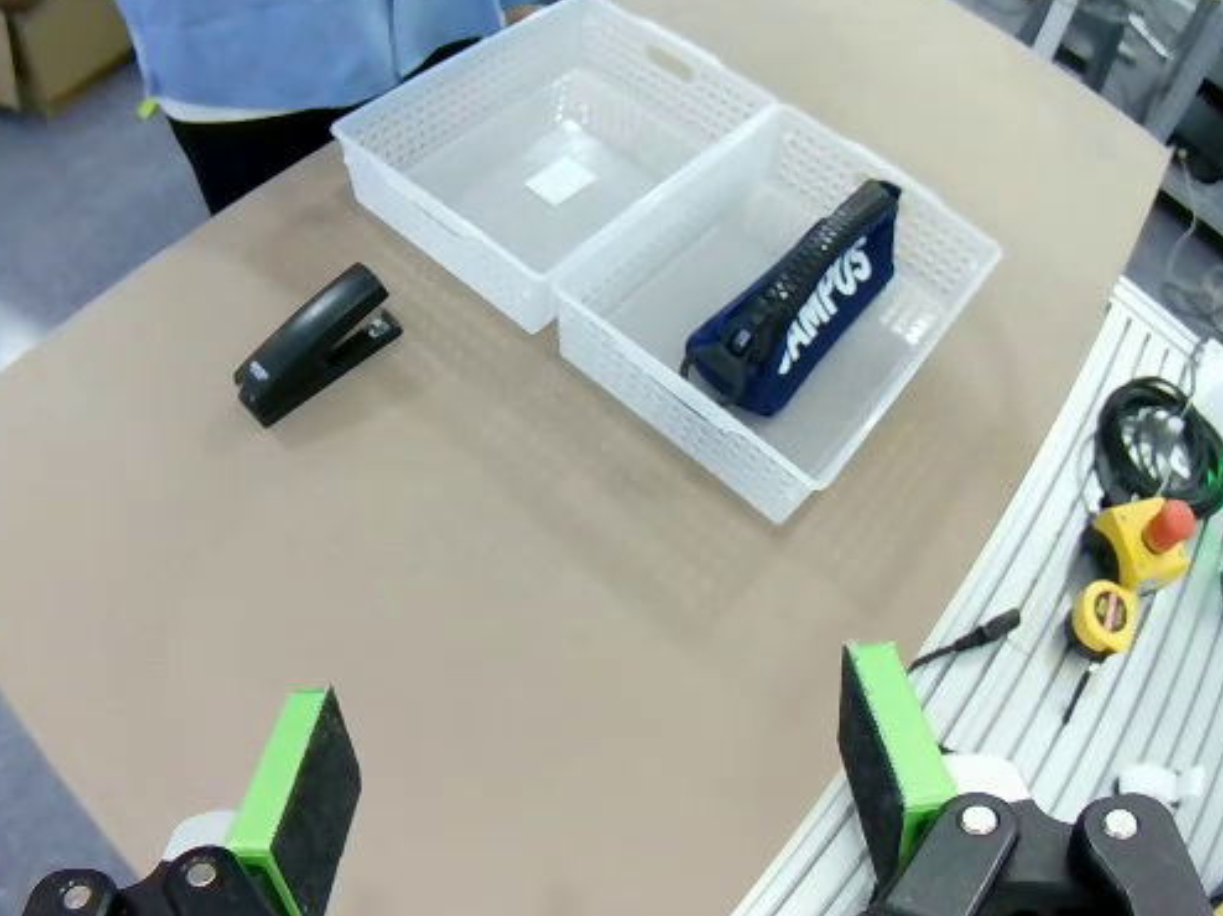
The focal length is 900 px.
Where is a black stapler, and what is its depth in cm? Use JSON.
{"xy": [337, 328], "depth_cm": 56.6}
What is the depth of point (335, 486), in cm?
56.0
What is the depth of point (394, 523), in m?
0.549
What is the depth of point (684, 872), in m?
0.451
